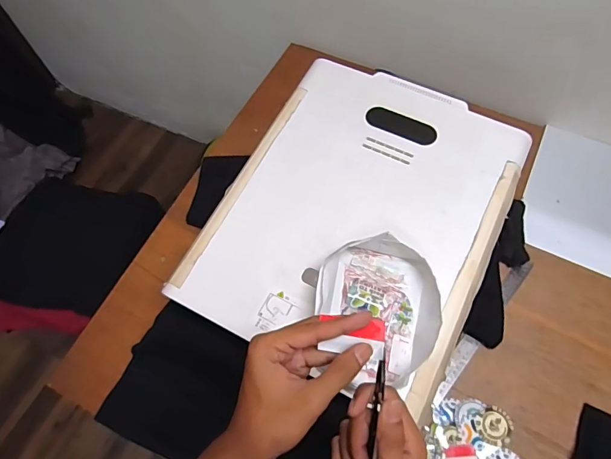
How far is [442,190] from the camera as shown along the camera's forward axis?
0.653 m

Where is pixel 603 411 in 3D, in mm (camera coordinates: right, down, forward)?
(487, 298, 683)

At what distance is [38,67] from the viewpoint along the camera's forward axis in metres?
1.983

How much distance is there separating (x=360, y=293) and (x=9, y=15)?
212.9cm

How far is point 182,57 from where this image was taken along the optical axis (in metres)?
1.830

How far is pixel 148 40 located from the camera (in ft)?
5.964

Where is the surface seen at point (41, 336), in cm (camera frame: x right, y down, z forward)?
(-97.4, 39.3, 154.0)

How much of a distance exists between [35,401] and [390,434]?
155.2 centimetres

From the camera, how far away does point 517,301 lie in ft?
2.457

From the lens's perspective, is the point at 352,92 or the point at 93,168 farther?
the point at 93,168

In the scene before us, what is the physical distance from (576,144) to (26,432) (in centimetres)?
180.3

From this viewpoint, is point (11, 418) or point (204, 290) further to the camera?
point (11, 418)

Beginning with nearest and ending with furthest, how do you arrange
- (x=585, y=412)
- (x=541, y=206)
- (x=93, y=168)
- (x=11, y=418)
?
(x=585, y=412) < (x=541, y=206) < (x=11, y=418) < (x=93, y=168)

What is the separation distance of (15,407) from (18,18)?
1.625m

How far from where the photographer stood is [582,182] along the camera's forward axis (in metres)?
0.824

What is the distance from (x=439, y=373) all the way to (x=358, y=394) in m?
0.245

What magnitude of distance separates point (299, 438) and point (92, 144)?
195.3cm

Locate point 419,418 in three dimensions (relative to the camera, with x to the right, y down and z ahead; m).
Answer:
(0.145, 0.241, 0.532)

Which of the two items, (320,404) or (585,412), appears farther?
(585,412)

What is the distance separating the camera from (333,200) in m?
0.653

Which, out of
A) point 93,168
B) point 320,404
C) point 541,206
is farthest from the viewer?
point 93,168

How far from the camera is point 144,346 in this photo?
0.692m

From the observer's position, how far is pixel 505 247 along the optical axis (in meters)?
0.758
